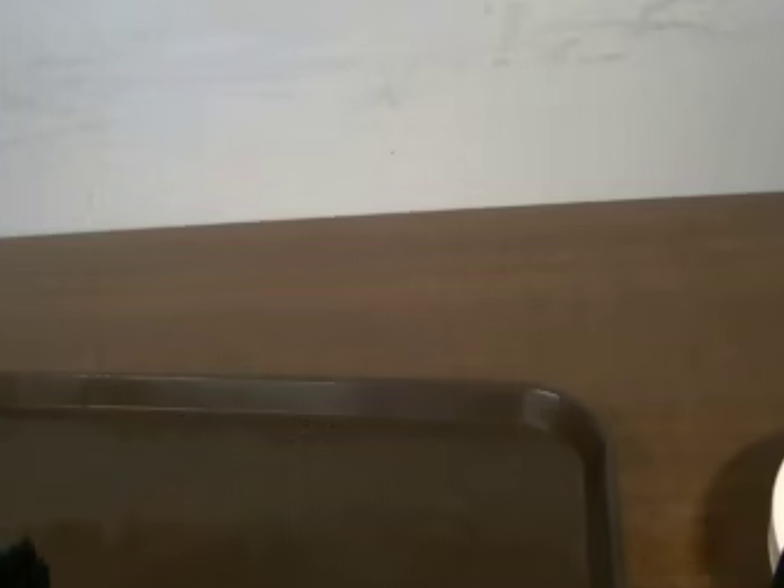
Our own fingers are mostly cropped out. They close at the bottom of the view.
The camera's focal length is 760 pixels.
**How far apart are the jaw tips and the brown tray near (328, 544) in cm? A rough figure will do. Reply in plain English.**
I estimate 24 cm.

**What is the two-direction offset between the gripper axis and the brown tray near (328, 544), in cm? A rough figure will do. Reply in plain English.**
Move 3 cm to the left and 16 cm down.

